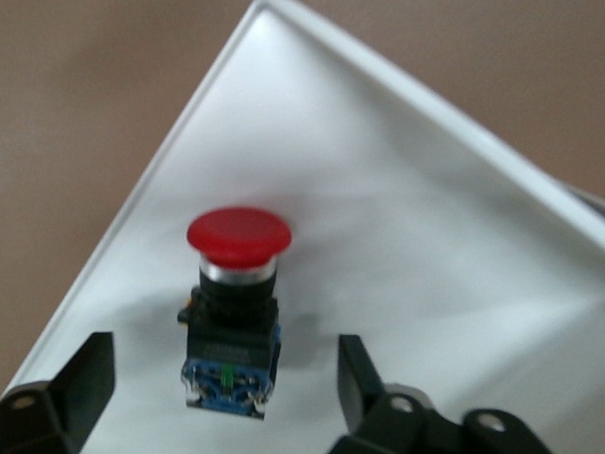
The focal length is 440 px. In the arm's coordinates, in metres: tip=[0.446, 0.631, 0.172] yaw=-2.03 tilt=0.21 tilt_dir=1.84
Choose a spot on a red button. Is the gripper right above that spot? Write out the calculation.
Red button: at (235, 237)
Going straight down, the gripper lands at: (233, 340)
Offset right in the image: about 0.000 m
Offset up in the image: about 0.040 m
Image right, in the arm's axes = (cos(yaw), sin(yaw)) = (cos(-2.03), sin(-2.03)) = (-0.443, -0.896)
Image up, in the arm's axes = (-sin(yaw), cos(yaw)) = (0.896, -0.443)
Move = offset right * image right + offset up * image up = 0.000 * (-0.443, -0.896) + 0.040 * (0.896, -0.443) = (0.036, -0.018) m
Goal = tip + move = (0.446, 0.631) + (0.036, -0.018) = (0.482, 0.613) m
Distance to move = sqrt(0.036^2 + (-0.018)^2) = 0.040 m
Lined up (within 0.02 m)? 0.040 >= 0.02, so no
